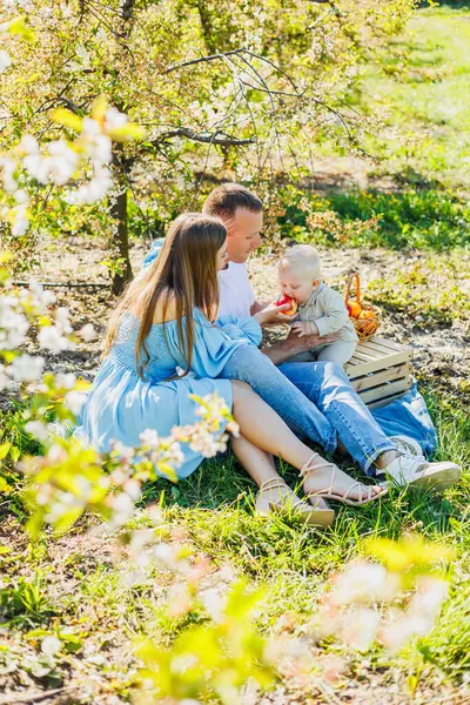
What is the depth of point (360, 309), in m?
4.086
